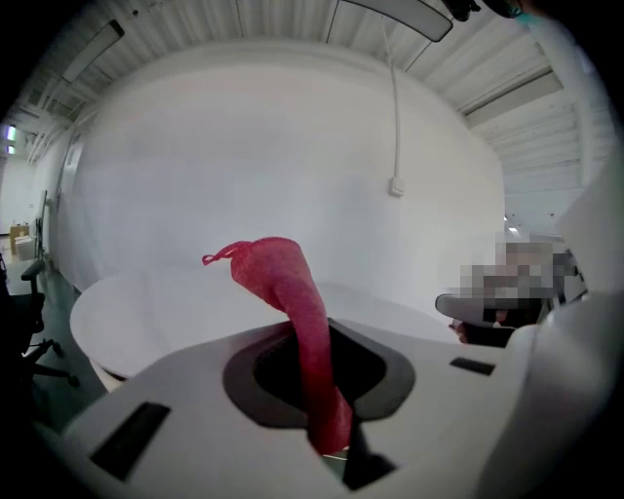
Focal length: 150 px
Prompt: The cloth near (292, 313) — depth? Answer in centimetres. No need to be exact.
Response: 9 centimeters.

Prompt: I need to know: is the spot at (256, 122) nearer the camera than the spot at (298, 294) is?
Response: No.

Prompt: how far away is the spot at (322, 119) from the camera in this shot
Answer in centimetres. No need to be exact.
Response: 63 centimeters.

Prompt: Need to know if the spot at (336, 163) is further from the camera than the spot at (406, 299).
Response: No.

